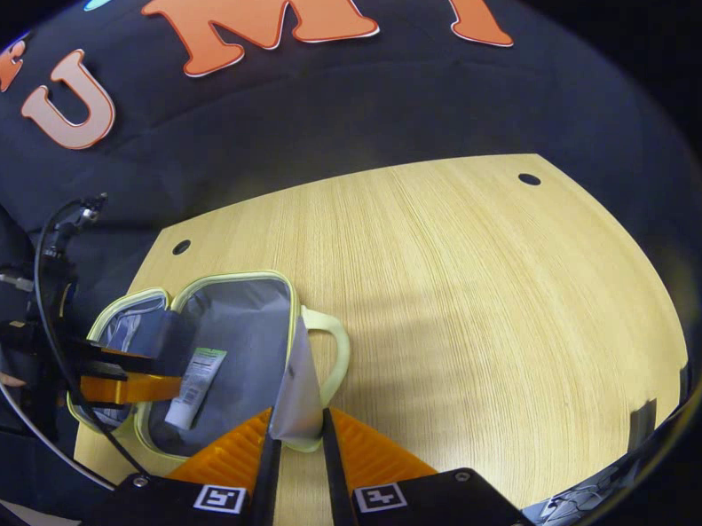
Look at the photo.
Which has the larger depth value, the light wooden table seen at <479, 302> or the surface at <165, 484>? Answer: the light wooden table seen at <479, 302>
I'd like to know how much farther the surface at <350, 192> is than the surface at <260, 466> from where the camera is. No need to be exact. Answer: 557 millimetres
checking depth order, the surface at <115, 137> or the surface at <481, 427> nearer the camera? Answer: the surface at <481, 427>
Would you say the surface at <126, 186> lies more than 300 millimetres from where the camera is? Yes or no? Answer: yes
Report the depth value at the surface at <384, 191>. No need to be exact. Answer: 610 millimetres
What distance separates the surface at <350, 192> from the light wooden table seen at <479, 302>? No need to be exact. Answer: 397 millimetres
